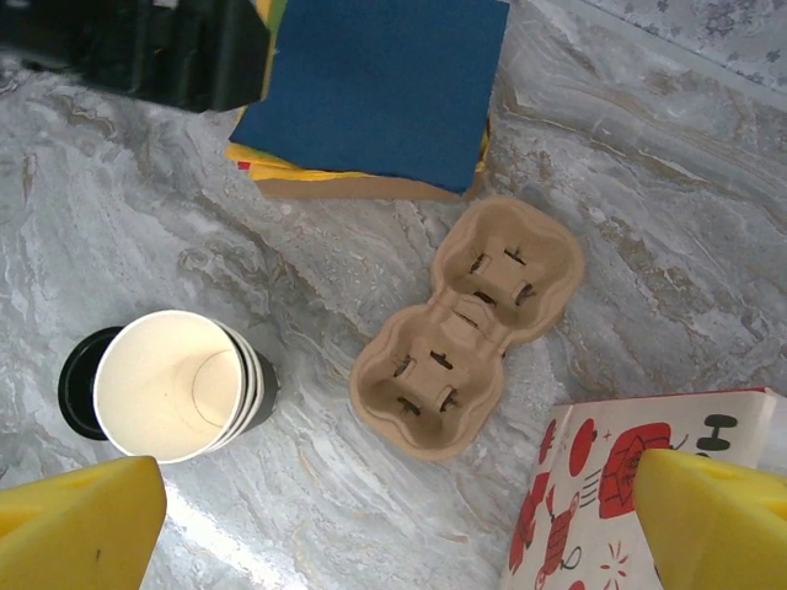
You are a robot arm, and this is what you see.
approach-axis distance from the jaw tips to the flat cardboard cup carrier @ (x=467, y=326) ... 24.9 cm
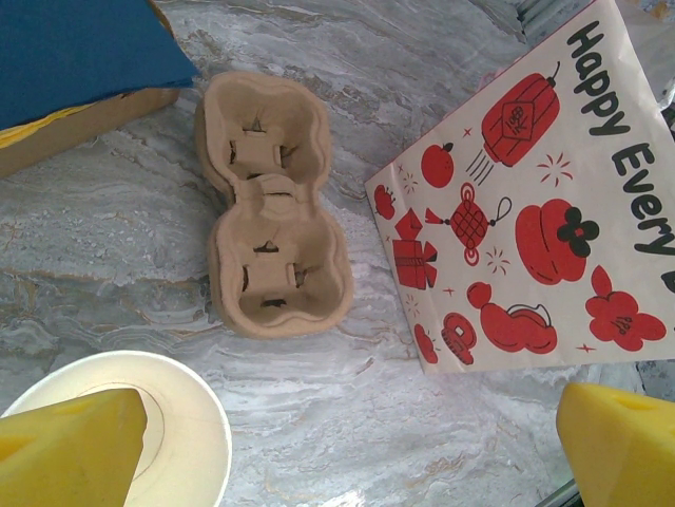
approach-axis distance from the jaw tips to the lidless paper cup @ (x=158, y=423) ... 11.6 cm
